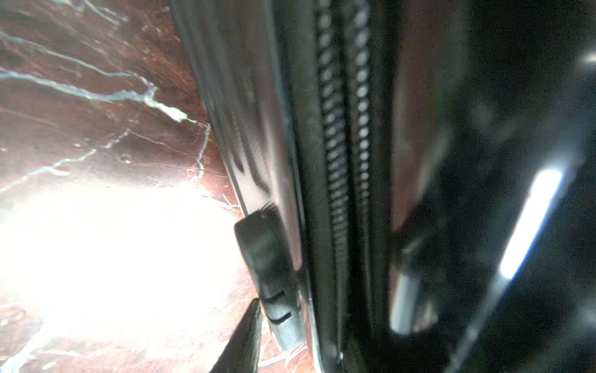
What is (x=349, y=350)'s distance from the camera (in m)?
0.07

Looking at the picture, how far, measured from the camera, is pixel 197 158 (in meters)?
0.13

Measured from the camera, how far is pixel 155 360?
0.16m

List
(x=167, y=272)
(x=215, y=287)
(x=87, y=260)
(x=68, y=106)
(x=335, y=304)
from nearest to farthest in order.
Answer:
(x=335, y=304)
(x=68, y=106)
(x=87, y=260)
(x=167, y=272)
(x=215, y=287)

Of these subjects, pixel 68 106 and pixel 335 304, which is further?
pixel 68 106

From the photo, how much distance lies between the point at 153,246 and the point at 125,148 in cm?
6.0

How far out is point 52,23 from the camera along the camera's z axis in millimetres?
84

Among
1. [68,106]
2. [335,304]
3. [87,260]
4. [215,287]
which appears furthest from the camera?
[215,287]

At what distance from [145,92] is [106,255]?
0.09 meters

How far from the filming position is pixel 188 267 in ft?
0.50

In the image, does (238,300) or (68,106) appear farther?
(238,300)

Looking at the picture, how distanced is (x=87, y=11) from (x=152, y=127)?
0.159 ft

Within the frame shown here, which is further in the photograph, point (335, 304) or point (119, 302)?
point (119, 302)

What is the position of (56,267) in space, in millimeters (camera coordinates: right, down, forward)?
(-124, 39, 107)

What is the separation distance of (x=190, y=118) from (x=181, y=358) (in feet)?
0.59

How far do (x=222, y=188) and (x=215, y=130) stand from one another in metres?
0.04

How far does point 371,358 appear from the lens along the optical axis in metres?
0.06

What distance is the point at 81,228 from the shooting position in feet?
0.36

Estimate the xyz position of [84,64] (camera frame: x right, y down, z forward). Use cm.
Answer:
(-9.5, -5.1, 9.3)

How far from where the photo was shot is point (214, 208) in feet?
0.49

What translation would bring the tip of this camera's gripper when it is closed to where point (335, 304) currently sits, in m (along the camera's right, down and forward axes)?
(0.012, -0.015, -0.029)

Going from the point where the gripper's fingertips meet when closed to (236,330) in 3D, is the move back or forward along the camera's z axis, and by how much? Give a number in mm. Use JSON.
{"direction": "back", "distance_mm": 23}

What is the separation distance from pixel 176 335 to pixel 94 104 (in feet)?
0.52

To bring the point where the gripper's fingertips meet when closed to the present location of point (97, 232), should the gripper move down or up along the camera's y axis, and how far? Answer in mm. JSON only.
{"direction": "up", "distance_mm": 27}

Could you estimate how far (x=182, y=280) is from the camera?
0.15 metres

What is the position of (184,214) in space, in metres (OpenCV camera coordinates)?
(-0.075, 0.018, 0.139)

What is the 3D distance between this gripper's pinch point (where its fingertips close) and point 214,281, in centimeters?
10.2
